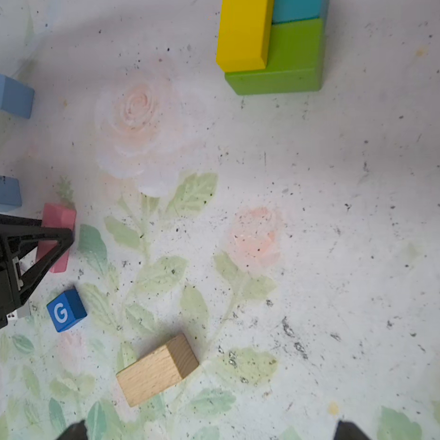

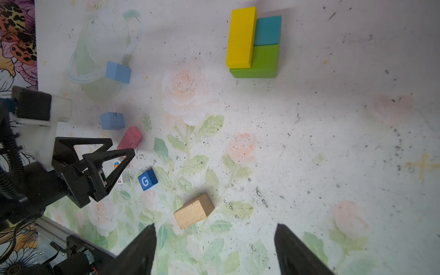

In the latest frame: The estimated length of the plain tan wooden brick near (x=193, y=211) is three inches.
